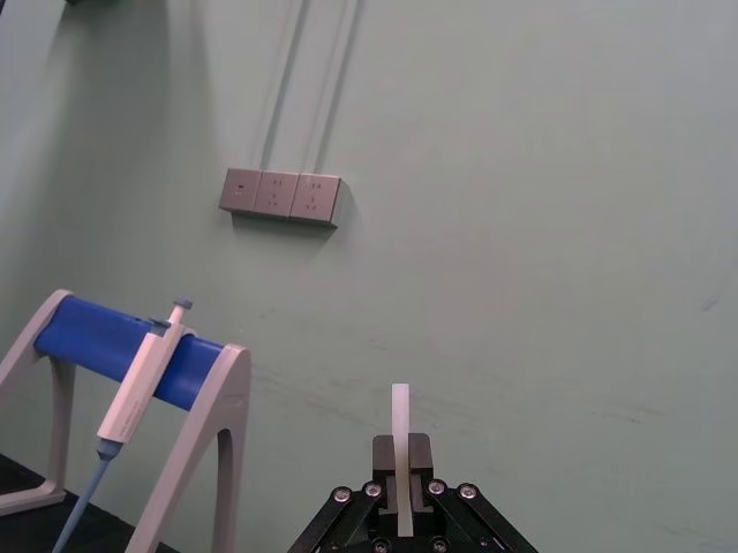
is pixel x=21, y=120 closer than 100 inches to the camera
Yep
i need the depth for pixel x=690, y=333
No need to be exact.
Approximately 25 inches
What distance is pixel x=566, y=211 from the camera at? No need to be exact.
Approximately 28 inches
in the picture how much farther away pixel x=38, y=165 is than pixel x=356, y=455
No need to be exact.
Approximately 18 inches
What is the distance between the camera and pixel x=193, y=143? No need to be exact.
Approximately 40 inches
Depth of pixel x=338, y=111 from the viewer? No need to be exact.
Approximately 35 inches
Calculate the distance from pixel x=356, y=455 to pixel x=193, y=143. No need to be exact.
Approximately 30 inches
